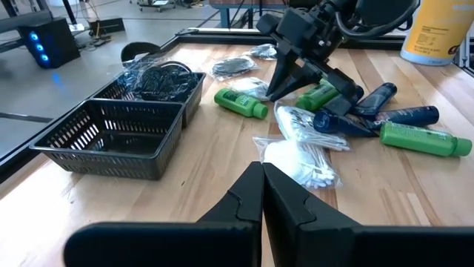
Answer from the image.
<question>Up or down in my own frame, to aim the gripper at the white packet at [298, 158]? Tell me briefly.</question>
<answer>You'd move down.</answer>
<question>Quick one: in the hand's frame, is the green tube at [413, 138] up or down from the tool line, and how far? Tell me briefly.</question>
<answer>Move the gripper 59 mm down.</answer>
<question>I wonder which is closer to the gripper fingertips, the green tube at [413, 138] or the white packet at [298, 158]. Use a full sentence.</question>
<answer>Of the green tube at [413, 138] and the white packet at [298, 158], the manipulator's fingertips sit nearer to the white packet.</answer>
